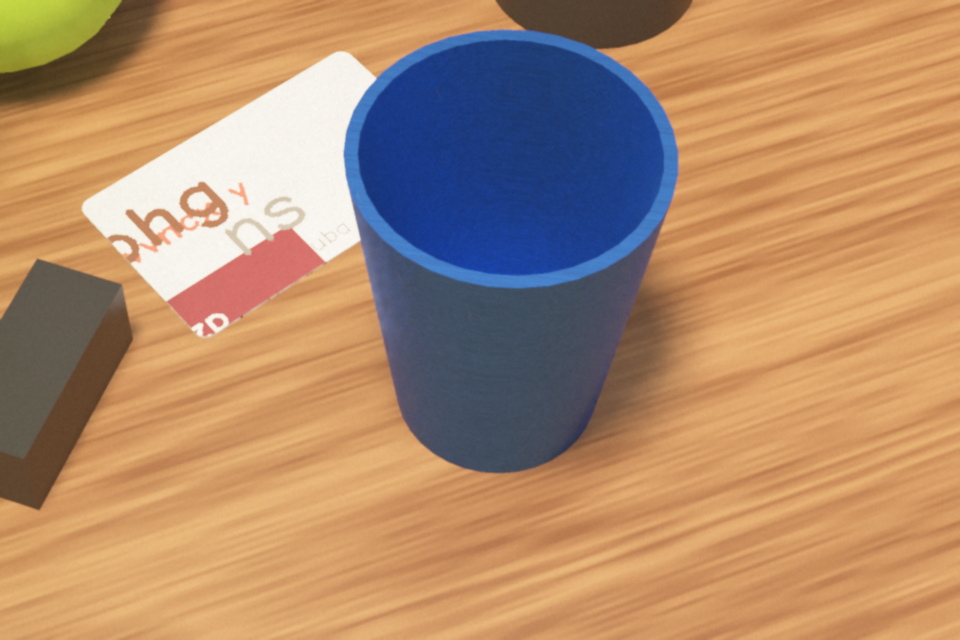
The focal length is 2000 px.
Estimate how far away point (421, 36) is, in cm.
54.6
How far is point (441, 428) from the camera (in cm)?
45.3
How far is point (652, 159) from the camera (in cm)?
41.8
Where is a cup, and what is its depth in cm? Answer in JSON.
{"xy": [506, 200], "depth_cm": 46.2}
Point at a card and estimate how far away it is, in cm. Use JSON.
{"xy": [242, 201], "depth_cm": 51.0}
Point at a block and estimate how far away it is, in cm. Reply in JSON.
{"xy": [54, 372], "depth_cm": 45.2}
